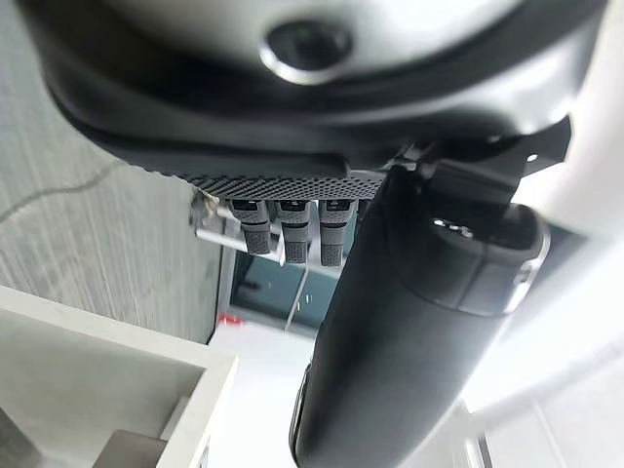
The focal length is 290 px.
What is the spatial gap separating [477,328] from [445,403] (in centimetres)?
2.5

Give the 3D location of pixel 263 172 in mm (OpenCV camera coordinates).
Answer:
(-13, -16, 64)

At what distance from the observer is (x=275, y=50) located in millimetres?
45

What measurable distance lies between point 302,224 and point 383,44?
0.419 feet

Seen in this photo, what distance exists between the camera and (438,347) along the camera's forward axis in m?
0.065

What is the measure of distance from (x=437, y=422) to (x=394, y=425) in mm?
11

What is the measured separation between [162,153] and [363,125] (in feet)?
0.128

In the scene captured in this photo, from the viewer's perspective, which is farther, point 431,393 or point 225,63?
point 431,393

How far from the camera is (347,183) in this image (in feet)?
0.262

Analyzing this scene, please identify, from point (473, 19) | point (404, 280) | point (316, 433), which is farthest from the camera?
point (316, 433)

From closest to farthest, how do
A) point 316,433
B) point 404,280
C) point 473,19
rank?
point 473,19 → point 404,280 → point 316,433

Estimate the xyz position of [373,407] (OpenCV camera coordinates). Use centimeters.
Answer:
(1.3, 4.2, 7.8)

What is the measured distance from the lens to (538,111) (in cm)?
5.1

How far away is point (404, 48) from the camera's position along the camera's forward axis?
0.143ft

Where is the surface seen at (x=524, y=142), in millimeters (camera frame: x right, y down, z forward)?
(37, -19, 55)

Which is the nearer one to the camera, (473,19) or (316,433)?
(473,19)

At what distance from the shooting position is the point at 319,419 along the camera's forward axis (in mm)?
86

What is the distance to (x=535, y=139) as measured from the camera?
5.5 centimetres

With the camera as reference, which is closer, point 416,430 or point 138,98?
point 138,98

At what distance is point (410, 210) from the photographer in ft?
0.194

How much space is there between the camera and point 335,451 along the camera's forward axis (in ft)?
0.287
